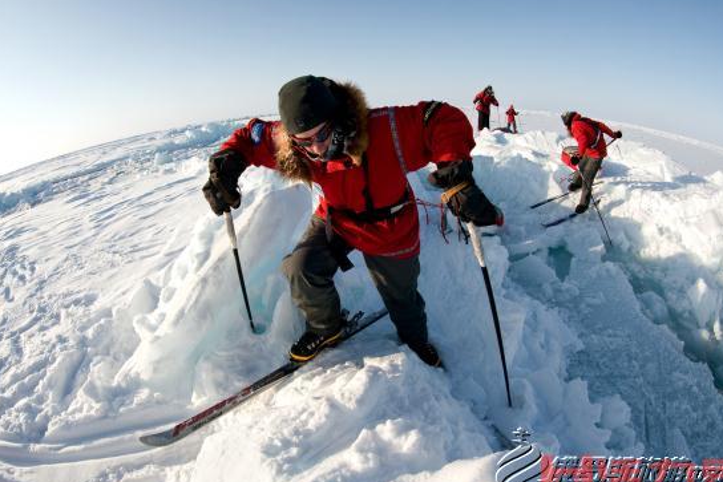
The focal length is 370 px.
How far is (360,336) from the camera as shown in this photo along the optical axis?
2.83m

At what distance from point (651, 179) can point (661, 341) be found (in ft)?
11.9

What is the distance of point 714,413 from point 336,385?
10.9ft

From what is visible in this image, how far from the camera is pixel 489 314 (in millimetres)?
3145

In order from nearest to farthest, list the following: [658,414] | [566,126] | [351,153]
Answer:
[351,153] < [658,414] < [566,126]

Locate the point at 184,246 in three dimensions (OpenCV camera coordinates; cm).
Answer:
(-220, 6, 454)

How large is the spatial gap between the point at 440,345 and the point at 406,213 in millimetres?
1238

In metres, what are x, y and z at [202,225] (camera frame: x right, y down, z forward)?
(-1.45, -0.15, 3.34)

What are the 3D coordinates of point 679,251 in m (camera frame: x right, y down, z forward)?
(4.08, 0.13, 4.90)

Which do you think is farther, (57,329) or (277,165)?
(57,329)

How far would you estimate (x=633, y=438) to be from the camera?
2792mm

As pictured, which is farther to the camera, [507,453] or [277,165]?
[277,165]

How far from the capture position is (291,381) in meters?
2.41

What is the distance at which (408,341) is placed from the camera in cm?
266

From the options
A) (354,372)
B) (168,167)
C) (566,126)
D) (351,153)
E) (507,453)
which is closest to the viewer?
(507,453)

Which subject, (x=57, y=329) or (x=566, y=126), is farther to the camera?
(x=566, y=126)

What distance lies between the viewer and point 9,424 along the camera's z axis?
2.48m

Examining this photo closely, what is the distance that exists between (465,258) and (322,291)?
2068 mm

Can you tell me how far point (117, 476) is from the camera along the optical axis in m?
2.15

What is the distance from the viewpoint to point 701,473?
270 centimetres

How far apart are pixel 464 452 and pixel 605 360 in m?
2.40

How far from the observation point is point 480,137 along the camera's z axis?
974 cm

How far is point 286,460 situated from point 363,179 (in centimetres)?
146
